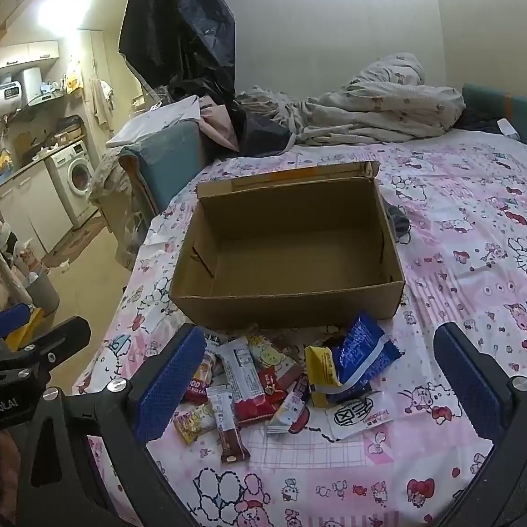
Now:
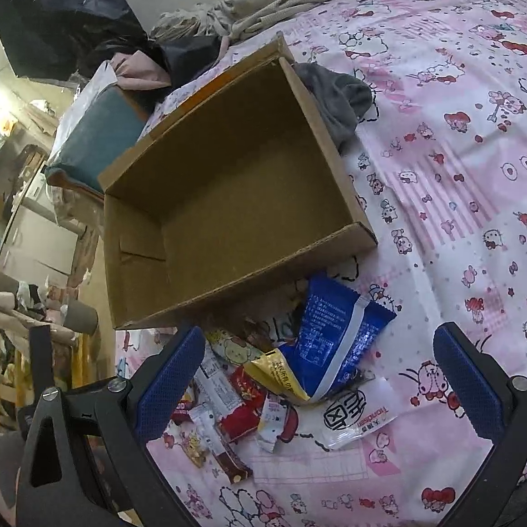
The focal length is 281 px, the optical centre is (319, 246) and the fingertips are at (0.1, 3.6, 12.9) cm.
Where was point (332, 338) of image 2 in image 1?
[364, 351]
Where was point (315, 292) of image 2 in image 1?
[360, 317]
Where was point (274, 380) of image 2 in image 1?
[321, 365]
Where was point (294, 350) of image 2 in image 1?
[338, 350]
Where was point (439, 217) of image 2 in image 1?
[437, 308]
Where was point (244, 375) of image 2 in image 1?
[272, 374]
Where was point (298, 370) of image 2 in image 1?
[338, 364]
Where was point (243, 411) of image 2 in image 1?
[262, 400]
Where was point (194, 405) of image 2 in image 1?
[211, 385]
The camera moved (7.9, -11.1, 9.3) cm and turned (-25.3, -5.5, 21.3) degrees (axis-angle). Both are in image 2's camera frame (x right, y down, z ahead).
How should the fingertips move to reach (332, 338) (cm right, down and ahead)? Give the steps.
In image 1: (364, 351)
Lens distortion: small
Corrected for the turn = (364, 351) rotated by (25.3, 5.5, -21.3) degrees = (401, 198)
Parallax in y = 198 - 338 = -140 px
Pixels from centre = 198 - 246 = -48 px
Depth = (focal length * move down - pixels from centre * move ahead) / parallax = (281 * (-11.1) - (-48) * 9.3) / (-140) = (-3119.1 - (-446.4)) / (-140) = -2672.7 / (-140) = 19.1 cm
Right of the camera ≈ 1.0 cm
Down from the camera ≈ 6.5 cm
Offset = (right, down, depth) - fingertips = (1.0, 6.5, 19.1) - (0.1, 3.6, 12.9) = (0.9, 2.9, 6.2) cm
Between the fingers? no
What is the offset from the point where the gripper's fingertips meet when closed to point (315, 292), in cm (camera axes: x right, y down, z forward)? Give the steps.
In image 1: (360, 317)
Lens distortion: small
Corrected for the turn = (360, 317) rotated by (25.3, 5.5, -21.3) degrees = (388, 168)
Parallax in y = 168 - 292 = -124 px
Pixels from centre = 168 - 246 = -78 px
Depth = (focal length * move down - pixels from centre * move ahead) / parallax = (281 * (-11.1) - (-78) * 9.3) / (-124) = (-3119.1 - (-725.4)) / (-124) = -2393.7 / (-124) = 19.3 cm
Right of the camera = (x - centre x) * depth / focal length = (315 - 319) * 19.3 / 281 = -0.3 cm
Down from the camera = (y - centre y) * depth / focal length = (292 - 246) * 19.3 / 281 = 3.2 cm
Offset = (right, down, depth) - fingertips = (-0.3, 3.2, 19.3) - (0.1, 3.6, 12.9) = (-0.4, -0.4, 6.4) cm
Between the fingers? no
